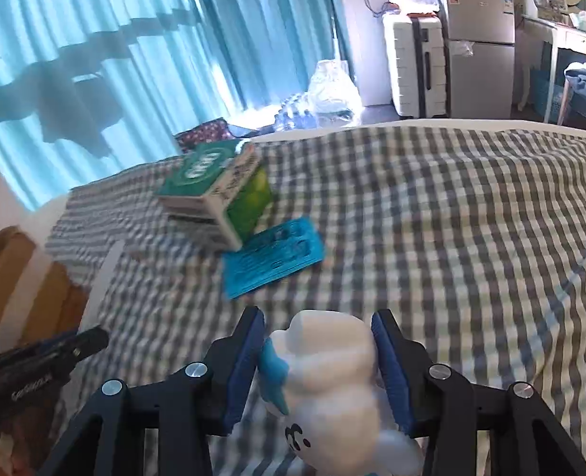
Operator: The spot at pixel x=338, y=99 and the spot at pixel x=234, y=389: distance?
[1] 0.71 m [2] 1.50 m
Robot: [2]
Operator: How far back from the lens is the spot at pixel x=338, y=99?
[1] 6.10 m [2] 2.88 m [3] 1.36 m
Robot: [3]
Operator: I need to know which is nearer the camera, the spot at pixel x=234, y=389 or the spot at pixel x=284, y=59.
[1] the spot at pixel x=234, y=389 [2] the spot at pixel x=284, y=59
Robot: [1]
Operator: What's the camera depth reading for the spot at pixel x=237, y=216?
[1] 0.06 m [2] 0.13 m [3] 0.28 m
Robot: [3]
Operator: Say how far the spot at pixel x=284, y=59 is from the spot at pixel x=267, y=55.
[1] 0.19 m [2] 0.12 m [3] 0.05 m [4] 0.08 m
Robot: [2]
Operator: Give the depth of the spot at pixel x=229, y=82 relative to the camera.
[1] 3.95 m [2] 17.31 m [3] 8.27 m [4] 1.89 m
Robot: [4]
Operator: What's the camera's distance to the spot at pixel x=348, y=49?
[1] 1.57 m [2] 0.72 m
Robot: [1]
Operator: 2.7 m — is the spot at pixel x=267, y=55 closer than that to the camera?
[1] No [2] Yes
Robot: [2]
